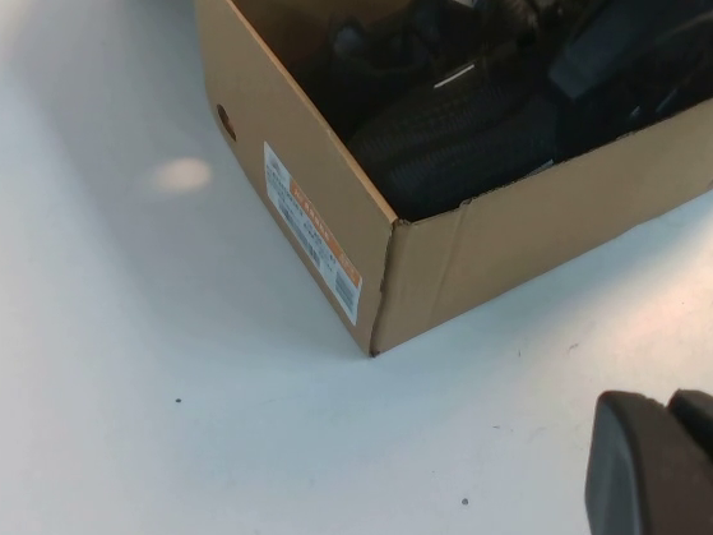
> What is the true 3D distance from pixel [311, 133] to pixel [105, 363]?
17.4 centimeters.
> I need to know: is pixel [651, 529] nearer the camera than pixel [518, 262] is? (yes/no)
Yes.
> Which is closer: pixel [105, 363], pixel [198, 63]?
Pixel [105, 363].
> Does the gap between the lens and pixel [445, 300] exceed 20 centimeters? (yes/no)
Yes.
